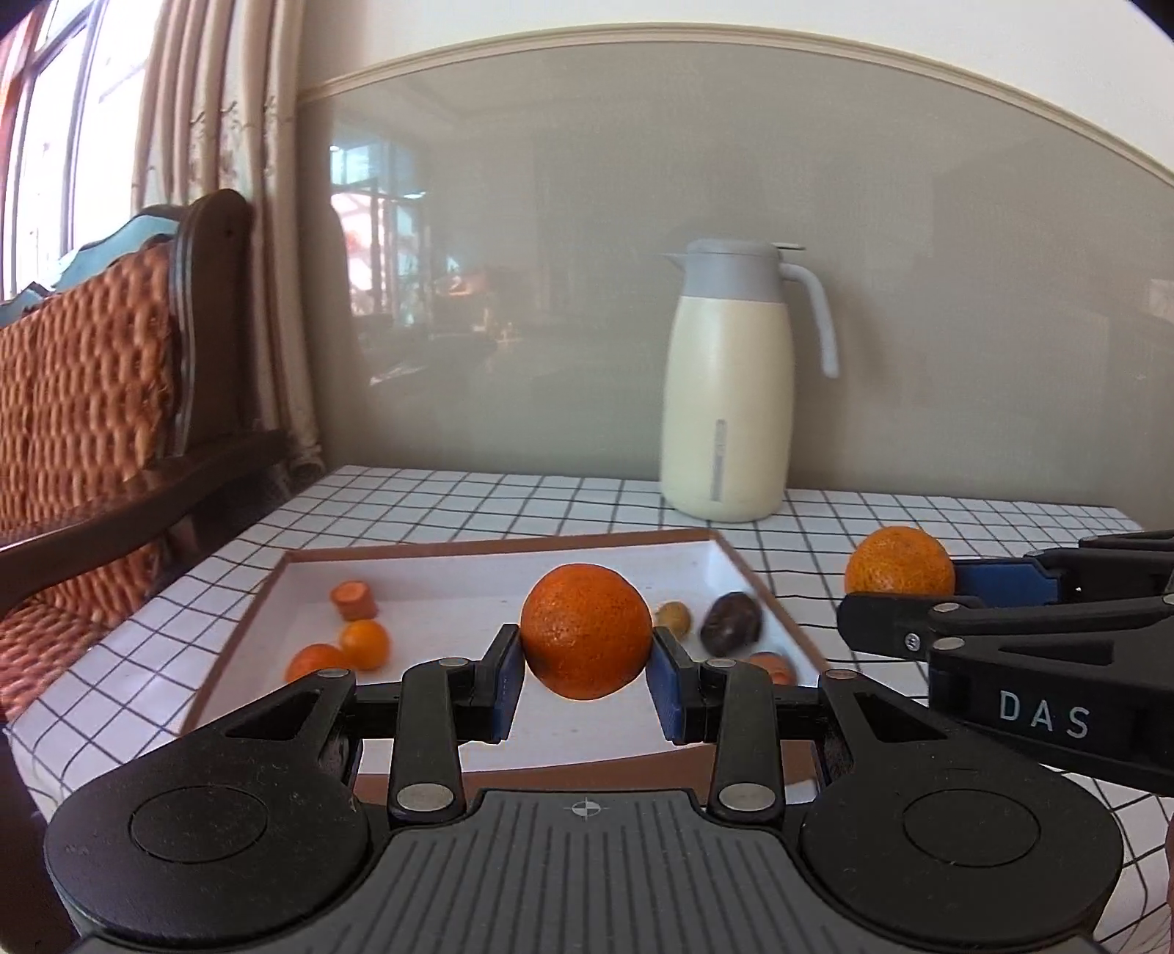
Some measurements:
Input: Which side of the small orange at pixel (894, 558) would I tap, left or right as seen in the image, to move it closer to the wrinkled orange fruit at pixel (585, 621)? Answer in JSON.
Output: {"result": "right"}
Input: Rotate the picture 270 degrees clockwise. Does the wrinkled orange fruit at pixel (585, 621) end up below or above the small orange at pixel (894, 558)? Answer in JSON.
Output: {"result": "below"}
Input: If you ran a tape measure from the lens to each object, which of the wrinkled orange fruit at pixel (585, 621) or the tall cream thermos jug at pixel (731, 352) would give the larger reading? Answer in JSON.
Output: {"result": "the tall cream thermos jug"}
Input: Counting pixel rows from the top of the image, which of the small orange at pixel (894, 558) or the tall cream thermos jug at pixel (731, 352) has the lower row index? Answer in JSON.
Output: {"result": "the tall cream thermos jug"}
